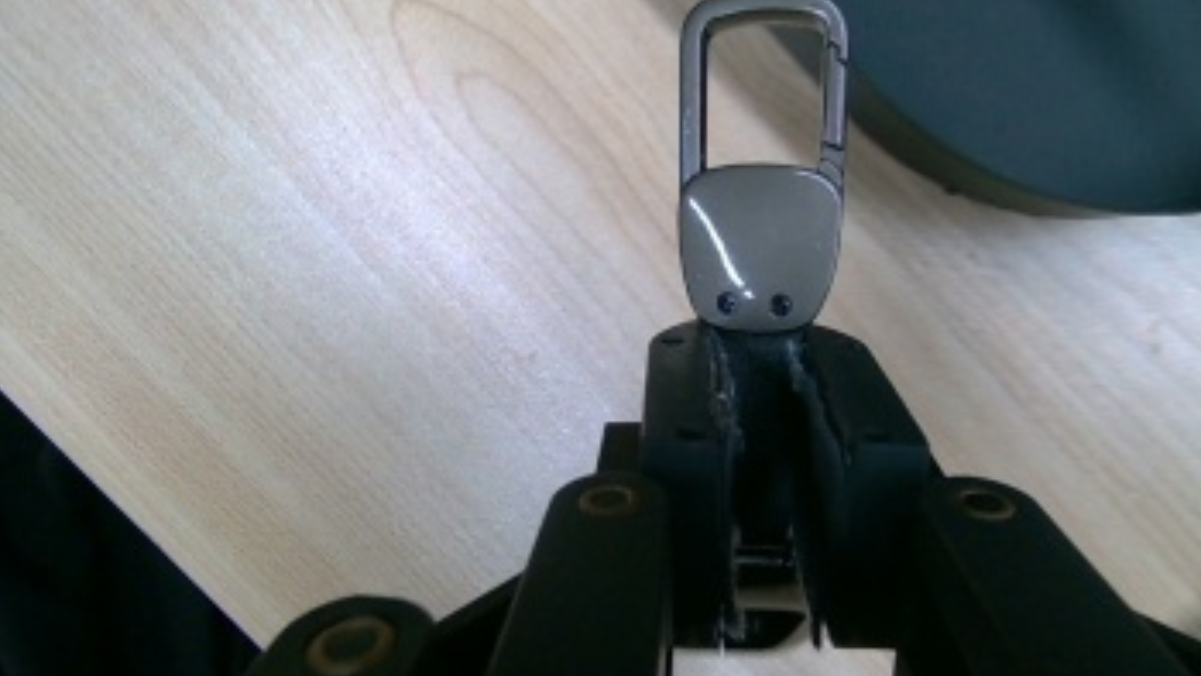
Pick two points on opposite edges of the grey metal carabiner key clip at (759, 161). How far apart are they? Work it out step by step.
True span ≈ 1.7 cm
Endpoints: (681, 161), (842, 161)
Apparent span = 842 - 681 = 161 px
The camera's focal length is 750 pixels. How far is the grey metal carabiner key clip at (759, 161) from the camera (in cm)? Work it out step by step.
Depth = focal length · true span / apparent span = 750 · 1.7 / 161 = 7.9 cm
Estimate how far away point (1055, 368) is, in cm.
17.2
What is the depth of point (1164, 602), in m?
0.178
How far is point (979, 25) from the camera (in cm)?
16.2
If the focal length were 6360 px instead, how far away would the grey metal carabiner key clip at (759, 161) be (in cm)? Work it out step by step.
Depth = focal length · true span / apparent span = 6360 · 1.7 / 161 = 67.2 cm
